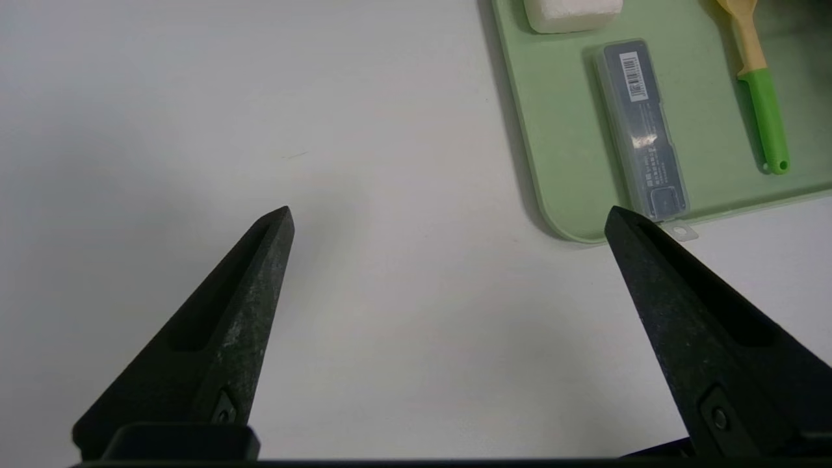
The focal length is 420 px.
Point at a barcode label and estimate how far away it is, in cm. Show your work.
Pixel: (637, 90)
Opposite edges: (628, 53), (639, 100)
Apparent span = √((639 − 628)² + (100 − 53)²) = 48 px
Actual span ≈ 3.5 cm
Distance = focal length × actual span / apparent span = 420 × 3.5 / 48 = 30.6 cm
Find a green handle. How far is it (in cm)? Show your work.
Pixel: (758, 78)
Opposite edges: (753, 71), (786, 171)
Apparent span = √((786 − 753)² + (171 − 71)²) = 105 px
Actual span ≈ 7.6 cm
Distance = focal length × actual span / apparent span = 420 × 7.6 / 105 = 30.4 cm
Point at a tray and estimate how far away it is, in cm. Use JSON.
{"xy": [683, 26], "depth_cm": 30.9}
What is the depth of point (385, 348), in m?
0.27
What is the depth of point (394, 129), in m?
0.28
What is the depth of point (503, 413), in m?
0.27
